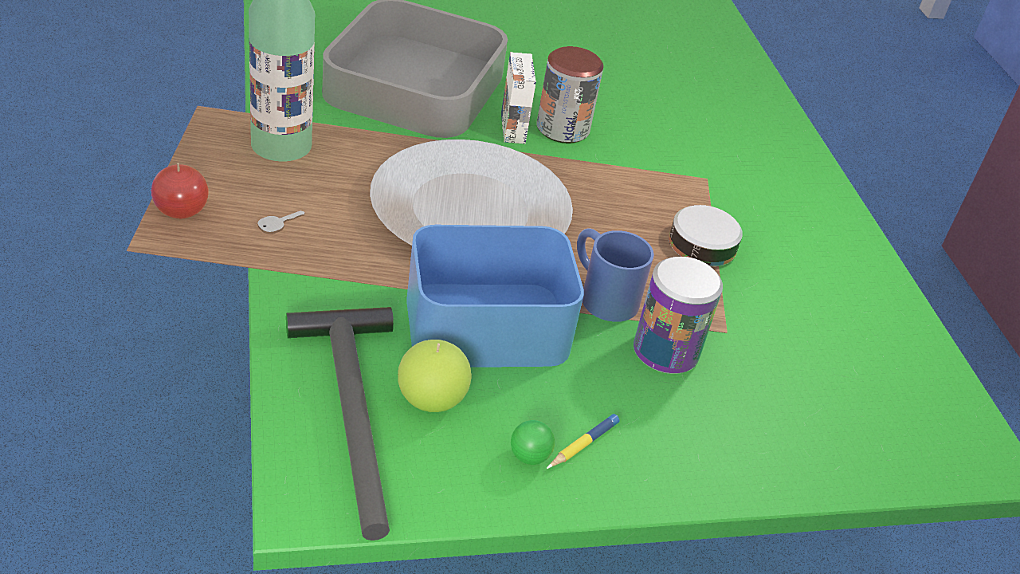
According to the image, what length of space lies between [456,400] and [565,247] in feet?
0.757

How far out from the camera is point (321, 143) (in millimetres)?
1483

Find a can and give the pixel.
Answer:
(677,314)

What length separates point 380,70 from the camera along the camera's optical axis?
163.1cm

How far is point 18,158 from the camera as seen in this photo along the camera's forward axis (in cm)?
234.7

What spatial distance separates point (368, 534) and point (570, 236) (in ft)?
1.682

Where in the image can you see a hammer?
(352, 400)

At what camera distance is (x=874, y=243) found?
4.856ft

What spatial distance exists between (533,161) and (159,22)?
167.1 cm

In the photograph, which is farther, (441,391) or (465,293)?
(465,293)

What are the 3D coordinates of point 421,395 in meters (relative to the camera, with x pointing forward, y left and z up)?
(1.122, 0.085, -0.105)

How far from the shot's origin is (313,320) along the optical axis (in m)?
1.202

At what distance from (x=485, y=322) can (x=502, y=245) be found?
0.133 metres

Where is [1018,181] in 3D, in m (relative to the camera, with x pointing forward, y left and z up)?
(2.280, -1.003, 0.208)

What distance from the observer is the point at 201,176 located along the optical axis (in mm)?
1319

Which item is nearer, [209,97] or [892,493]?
[892,493]

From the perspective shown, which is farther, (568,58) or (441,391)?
(568,58)

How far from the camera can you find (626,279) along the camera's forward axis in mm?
1258

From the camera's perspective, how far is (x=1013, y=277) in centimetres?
230.2
